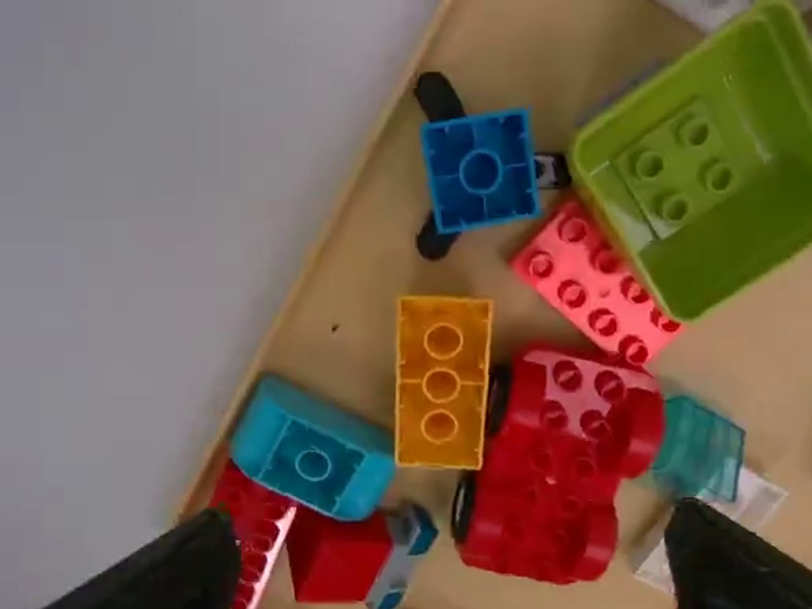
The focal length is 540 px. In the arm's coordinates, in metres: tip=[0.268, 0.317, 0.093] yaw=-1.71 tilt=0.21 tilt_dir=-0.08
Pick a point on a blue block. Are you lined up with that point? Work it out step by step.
Blue block: pixel (481, 171)
Spot straight below the gripper: (457, 363)
Error right in the image ≈ 0.008 m
Error up in the image ≈ 0.065 m
Image right, in the arm's axes = (cos(yaw), sin(yaw)) = (cos(-1.71), sin(-1.71)) = (-0.139, -0.990)
Image up, in the arm's axes = (-sin(yaw), cos(yaw)) = (0.990, -0.139)
Move = error right × image right + error up × image up = 0.008 × (-0.139, -0.990) + 0.065 × (0.990, -0.139) = (0.063, -0.017) m
Target = tip + move = (0.268, 0.317) + (0.063, -0.017) = (0.331, 0.300) m
Distance to move = √(0.063² + (-0.017)²) = 0.065 m
Lined up (within 0.02 m)? 0.065 ≥ 0.02, so no
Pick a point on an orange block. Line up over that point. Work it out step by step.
Orange block: pixel (443, 382)
Spot straight below the gripper: (457, 363)
Error right in the image ≈ -0.005 m
Error up in the image ≈ -0.008 m
Image right, in the arm's axes = (cos(yaw), sin(yaw)) = (cos(-1.71), sin(-1.71)) = (-0.139, -0.990)
Image up, in the arm's axes = (-sin(yaw), cos(yaw)) = (0.990, -0.139)
Move = error right × image right + error up × image up = -0.005 × (-0.139, -0.990) + (-0.008) × (0.990, -0.139) = (-0.007, 0.006) m
Target = tip + move = (0.268, 0.317) + (-0.007, 0.006) = (0.261, 0.323) m
Distance to move = √((-0.007)² + 0.006²) = 0.009 m
Lined up already (within 0.02 m)? 0.009 < 0.02, so yes
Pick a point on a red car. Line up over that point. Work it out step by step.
Red car: pixel (550, 470)
Spot straight below the gripper: (457, 363)
Error right in the image ≈ 0.034 m
Error up in the image ≈ -0.044 m
Image right, in the arm's axes = (cos(yaw), sin(yaw)) = (cos(-1.71), sin(-1.71)) = (-0.139, -0.990)
Image up, in the arm's axes = (-sin(yaw), cos(yaw)) = (0.990, -0.139)
Move = error right × image right + error up × image up = 0.034 × (-0.139, -0.990) + (-0.044) × (0.990, -0.139) = (-0.048, -0.028) m
Target = tip + move = (0.268, 0.317) + (-0.048, -0.028) = (0.220, 0.289) m
Distance to move = √((-0.048)² + (-0.028)²) = 0.056 m
Lined up already (within 0.02 m)? 0.056 ≥ 0.02, so no
